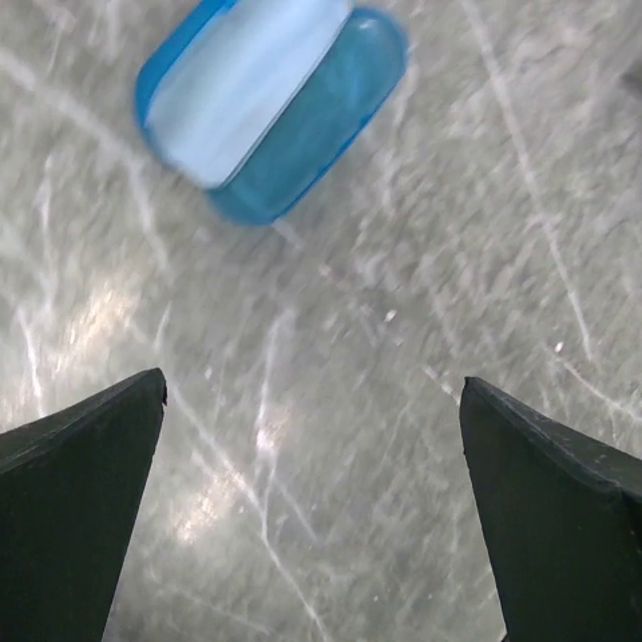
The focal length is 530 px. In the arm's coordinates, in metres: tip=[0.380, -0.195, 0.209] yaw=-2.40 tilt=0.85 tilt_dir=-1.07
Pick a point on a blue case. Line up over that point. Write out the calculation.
Blue case: pixel (260, 90)
Spot straight below the gripper: (246, 333)
Error right in the image ≈ 0.006 m
Error up in the image ≈ 0.146 m
Image right, in the arm's axes = (cos(yaw), sin(yaw)) = (cos(-2.40), sin(-2.40)) = (-0.737, -0.675)
Image up, in the arm's axes = (-sin(yaw), cos(yaw)) = (0.675, -0.737)
Move = error right * image right + error up * image up = 0.006 * (-0.737, -0.675) + 0.146 * (0.675, -0.737) = (0.094, -0.112) m
Goal = tip + move = (0.380, -0.195) + (0.094, -0.112) = (0.474, -0.307) m
Length of the move = sqrt(0.094^2 + (-0.112)^2) = 0.146 m
Already lined up (within 0.02 m)? 0.146 >= 0.02, so no
